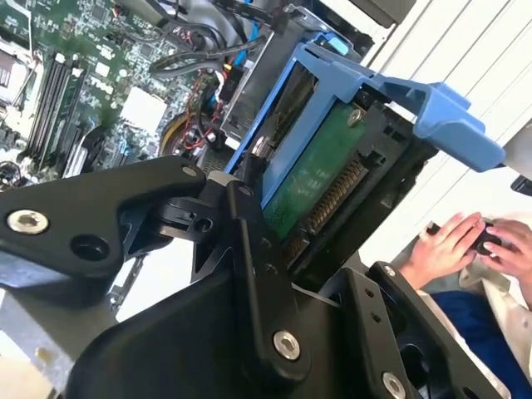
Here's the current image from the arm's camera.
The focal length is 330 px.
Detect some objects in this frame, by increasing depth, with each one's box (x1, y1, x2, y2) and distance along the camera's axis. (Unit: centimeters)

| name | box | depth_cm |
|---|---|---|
| green computer motherboard | [0, 0, 196, 168] | 36.5 |
| black cable bundle | [113, 6, 227, 49] | 36.9 |

